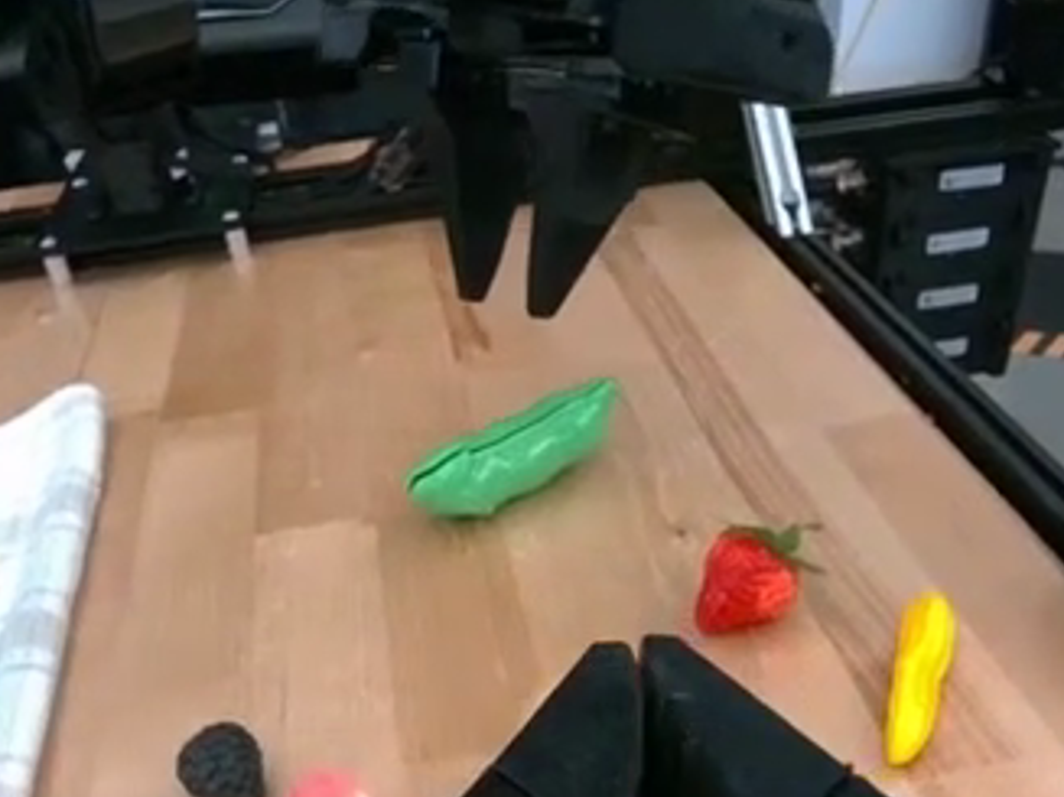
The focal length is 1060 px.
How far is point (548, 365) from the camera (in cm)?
50.3
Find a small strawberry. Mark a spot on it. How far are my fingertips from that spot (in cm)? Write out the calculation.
Where the fingertips would meet: at (638, 697), depth: about 11.0 cm
Small strawberry: at (750, 561), depth: about 33.5 cm
Forward = object depth - fingertip depth = 33.5 - 11.0 = 22.5 cm
Right of the fingertips: about 5.7 cm
Down from the fingertips: about -0.4 cm
Distance = sqrt(forward^2 + right^2 + down^2) = sqrt(22.5^2 + 5.7^2 + (-0.4)^2) = 23.2 cm
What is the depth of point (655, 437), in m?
0.446
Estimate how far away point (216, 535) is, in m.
0.413
